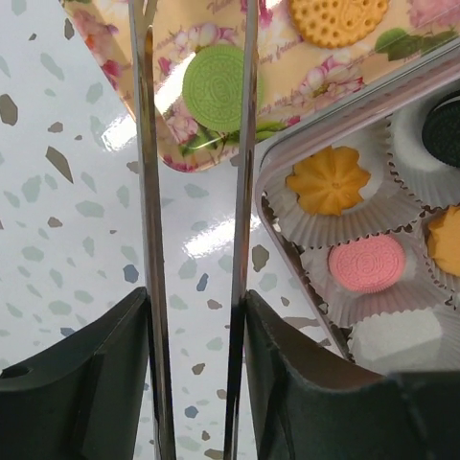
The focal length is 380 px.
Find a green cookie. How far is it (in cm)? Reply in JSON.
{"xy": [214, 74], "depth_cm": 19.9}
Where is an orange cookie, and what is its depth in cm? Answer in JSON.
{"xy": [327, 23], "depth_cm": 17.7}
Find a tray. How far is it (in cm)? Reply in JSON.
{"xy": [301, 90], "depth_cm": 20.2}
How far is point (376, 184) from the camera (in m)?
0.213
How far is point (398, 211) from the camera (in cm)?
20.0
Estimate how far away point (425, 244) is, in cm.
20.7
